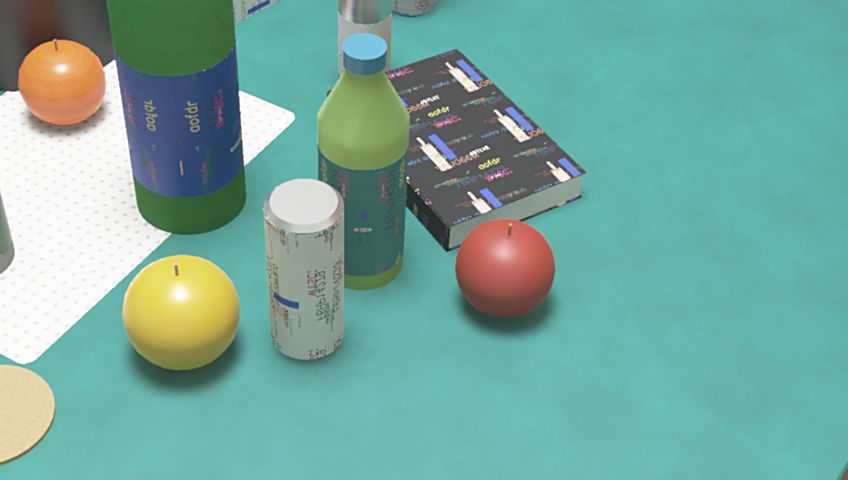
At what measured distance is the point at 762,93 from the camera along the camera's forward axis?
118.4 cm

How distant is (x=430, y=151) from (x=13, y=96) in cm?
37.6

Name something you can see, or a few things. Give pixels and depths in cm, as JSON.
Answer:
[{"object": "bottle", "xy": [366, 162], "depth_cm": 89.3}]

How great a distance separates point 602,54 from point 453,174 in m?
0.26

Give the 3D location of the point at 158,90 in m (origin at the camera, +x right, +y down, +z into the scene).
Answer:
(-0.189, -0.106, 0.918)

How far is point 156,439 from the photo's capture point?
2.865 feet

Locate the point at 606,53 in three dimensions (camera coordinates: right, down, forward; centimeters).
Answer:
(17.2, -17.6, 121.8)

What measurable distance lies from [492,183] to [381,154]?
167 millimetres

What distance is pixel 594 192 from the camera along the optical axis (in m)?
1.07

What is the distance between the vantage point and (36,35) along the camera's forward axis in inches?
43.36

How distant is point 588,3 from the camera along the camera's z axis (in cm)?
127.8

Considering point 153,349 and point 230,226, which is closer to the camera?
point 153,349

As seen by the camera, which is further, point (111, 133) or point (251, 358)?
point (111, 133)

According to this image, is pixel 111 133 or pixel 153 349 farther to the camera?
pixel 111 133

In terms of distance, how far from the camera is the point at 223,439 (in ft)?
2.87

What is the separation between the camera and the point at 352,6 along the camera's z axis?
3.573 feet

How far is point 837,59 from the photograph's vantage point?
4.029 feet

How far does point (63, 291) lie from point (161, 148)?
131 mm
